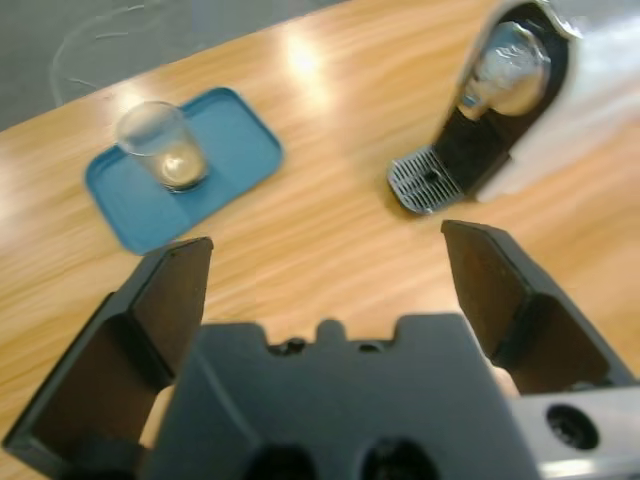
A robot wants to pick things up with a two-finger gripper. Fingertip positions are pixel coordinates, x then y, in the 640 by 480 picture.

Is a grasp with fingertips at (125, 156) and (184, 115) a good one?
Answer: Yes

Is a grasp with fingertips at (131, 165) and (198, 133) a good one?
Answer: Yes

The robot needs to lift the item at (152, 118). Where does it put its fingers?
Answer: [[133, 166], [194, 125]]

